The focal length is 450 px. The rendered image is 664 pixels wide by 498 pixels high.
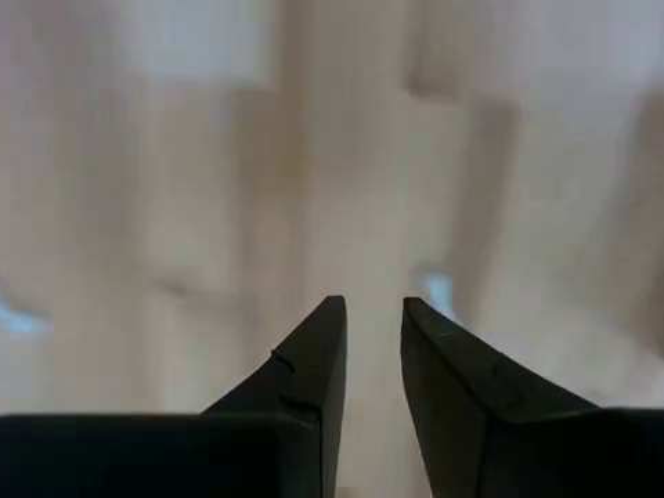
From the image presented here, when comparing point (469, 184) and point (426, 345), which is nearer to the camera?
point (426, 345)

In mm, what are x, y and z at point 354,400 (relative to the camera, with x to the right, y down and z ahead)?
(10, 67, 198)

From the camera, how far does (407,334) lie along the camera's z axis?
3.84 inches

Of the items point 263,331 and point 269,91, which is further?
point 263,331

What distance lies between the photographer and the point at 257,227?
0.162m

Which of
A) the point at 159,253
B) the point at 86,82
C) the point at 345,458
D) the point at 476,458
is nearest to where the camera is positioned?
the point at 476,458

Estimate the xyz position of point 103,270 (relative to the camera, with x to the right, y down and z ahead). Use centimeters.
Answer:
(-8.2, 0.8, 16.2)

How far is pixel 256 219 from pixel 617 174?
5.46 inches

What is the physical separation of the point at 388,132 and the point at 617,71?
8.4 centimetres

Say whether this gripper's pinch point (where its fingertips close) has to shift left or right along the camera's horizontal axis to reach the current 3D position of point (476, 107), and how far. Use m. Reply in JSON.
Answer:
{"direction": "right", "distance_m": 0.038}

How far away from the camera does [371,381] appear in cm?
19.5

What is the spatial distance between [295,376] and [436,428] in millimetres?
31

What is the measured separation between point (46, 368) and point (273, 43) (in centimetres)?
14.9

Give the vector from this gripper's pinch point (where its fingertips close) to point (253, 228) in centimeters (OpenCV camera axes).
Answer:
(-4.0, -2.5, 5.3)

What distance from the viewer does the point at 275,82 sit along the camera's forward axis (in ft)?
0.472

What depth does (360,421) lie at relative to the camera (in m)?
0.203

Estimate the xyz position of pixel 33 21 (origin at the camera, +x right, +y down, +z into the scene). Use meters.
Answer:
(-0.087, -0.066, 0.130)

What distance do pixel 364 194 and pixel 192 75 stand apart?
69 mm

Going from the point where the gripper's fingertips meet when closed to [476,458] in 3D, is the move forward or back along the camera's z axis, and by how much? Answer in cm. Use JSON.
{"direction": "back", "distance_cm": 4.5}

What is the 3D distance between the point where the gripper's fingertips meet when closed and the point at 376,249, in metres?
0.064

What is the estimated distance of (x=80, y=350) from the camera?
174mm

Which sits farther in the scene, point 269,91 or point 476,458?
point 269,91

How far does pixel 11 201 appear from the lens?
5.87 inches

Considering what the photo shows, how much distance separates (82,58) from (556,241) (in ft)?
0.591

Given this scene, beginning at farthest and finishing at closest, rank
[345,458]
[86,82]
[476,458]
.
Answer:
1. [345,458]
2. [86,82]
3. [476,458]

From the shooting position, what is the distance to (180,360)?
0.592 feet

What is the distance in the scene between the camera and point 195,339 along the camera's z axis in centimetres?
17.7
